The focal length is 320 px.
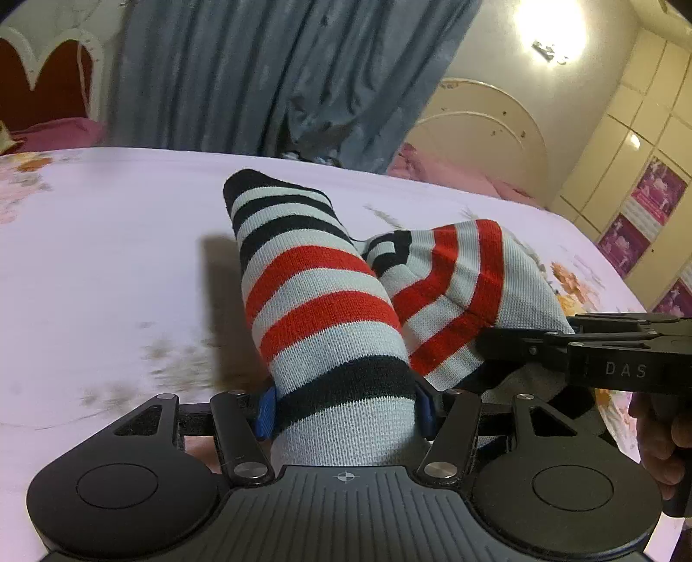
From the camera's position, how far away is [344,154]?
141.8cm

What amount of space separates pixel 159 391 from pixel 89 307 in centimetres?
9.2

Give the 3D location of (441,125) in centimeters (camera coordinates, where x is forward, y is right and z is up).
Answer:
(158.5, 54.2, 99.1)

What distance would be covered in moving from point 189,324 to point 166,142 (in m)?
1.346

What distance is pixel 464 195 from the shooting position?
64.2 centimetres

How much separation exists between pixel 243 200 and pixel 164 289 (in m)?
0.096

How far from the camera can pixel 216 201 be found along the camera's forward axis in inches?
13.18

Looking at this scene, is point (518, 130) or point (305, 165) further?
point (518, 130)

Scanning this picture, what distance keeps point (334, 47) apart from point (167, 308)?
1.408 m

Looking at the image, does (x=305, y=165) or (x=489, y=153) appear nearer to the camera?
(x=305, y=165)

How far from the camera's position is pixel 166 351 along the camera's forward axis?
199mm

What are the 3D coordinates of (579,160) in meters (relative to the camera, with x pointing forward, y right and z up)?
(2.086, 2.043, 1.225)

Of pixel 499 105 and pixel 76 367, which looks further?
pixel 499 105

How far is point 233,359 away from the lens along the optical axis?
217 mm

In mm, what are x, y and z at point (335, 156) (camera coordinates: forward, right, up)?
(1381, -49, 660)

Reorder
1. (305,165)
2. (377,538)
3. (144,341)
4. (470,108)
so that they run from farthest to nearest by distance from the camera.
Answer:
(470,108)
(305,165)
(144,341)
(377,538)

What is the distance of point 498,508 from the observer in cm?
4.7

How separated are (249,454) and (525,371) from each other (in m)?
0.168

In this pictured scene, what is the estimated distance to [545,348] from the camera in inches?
6.05

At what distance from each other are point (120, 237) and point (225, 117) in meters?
1.237

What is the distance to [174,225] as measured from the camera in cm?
28.5

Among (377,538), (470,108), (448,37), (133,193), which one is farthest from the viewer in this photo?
(470,108)

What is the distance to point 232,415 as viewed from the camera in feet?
0.277
